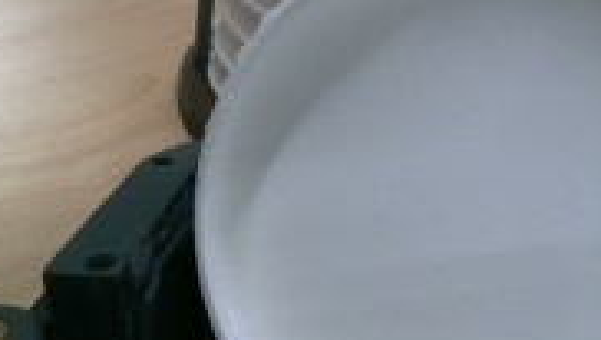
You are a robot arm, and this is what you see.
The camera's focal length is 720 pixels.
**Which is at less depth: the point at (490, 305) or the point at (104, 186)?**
The point at (490, 305), I think.

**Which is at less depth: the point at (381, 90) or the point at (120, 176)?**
The point at (381, 90), I think.

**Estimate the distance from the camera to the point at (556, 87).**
About 79 millimetres.

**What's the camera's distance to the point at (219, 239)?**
About 82 millimetres from the camera.

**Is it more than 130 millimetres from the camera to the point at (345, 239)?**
No.

